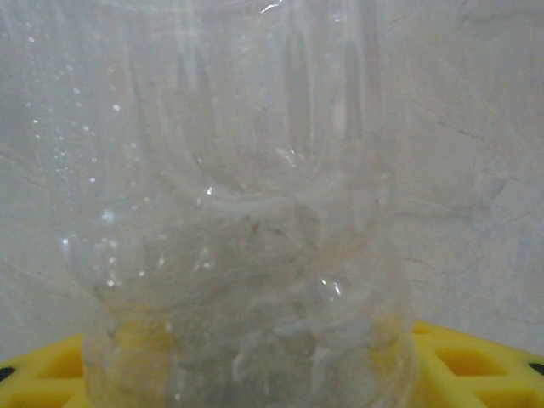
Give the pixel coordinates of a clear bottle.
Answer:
[247, 256]

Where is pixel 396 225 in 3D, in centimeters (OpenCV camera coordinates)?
(4.5, 0.7, 11.5)

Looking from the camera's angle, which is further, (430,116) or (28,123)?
(430,116)

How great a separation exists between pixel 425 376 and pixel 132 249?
77 millimetres

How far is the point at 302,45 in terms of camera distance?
11.6 centimetres

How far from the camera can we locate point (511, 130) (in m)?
0.131

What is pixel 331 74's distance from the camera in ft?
0.385

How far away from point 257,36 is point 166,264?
3.19 inches

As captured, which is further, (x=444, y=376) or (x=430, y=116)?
(x=430, y=116)

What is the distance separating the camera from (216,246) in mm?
94

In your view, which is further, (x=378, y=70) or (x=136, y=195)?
(x=378, y=70)

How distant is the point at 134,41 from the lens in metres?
0.104

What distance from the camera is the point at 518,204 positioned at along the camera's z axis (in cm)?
12.7

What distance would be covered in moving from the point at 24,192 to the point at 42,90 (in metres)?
0.030

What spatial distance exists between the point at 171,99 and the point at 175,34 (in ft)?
0.075

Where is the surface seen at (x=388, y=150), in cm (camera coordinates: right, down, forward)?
(4.3, -2.0, 11.8)

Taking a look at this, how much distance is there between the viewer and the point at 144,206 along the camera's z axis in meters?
0.097

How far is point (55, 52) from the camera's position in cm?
9.9
